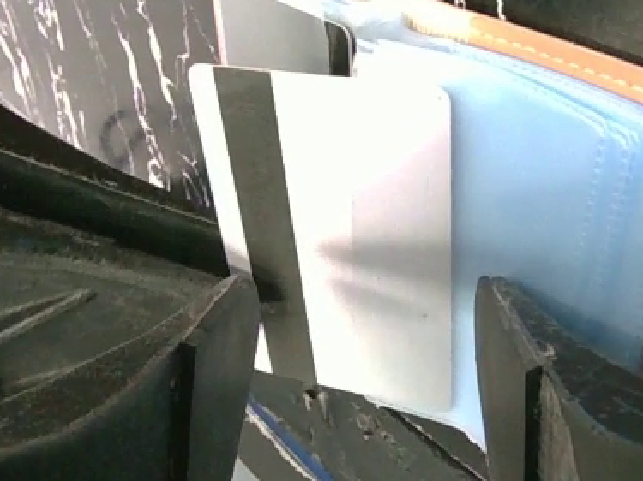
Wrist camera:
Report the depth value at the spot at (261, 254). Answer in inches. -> 6.7 inches
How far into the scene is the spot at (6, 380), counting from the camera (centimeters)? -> 18.2 centimeters
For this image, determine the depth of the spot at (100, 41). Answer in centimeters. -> 33.2 centimeters
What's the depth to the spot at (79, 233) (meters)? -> 0.164 meters
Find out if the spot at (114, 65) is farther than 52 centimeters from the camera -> no
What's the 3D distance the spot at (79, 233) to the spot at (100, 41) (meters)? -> 0.194 meters
